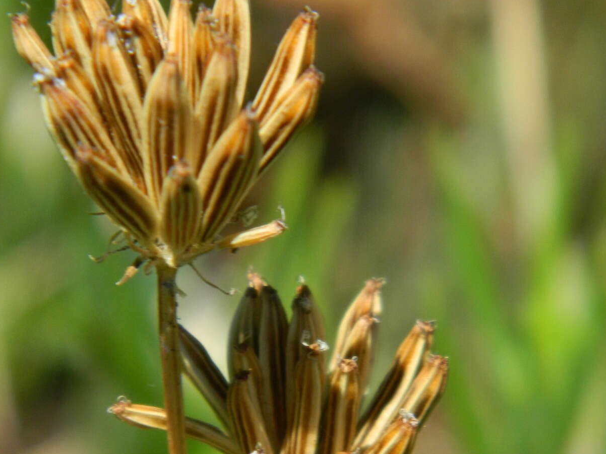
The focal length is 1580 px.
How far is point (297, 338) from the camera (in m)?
0.062
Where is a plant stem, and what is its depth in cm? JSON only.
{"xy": [176, 426], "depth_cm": 5.7}
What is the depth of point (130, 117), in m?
0.059
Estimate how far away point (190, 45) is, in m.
0.061
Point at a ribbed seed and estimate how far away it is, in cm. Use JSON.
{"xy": [273, 365], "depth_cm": 6.3}
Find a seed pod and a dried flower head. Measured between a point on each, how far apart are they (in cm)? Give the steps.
Seed pod: at (119, 95), depth: about 5.9 cm
Dried flower head: at (309, 406), depth: about 6.2 cm
Difference in the image plane: about 1.4 cm
Depth difference = 6.2 - 5.9 = 0.3 cm
Straight-line distance = sqrt(difference in the image plane^2 + depth difference^2) = sqrt(1.4^2 + 0.3^2) = 1.4 cm
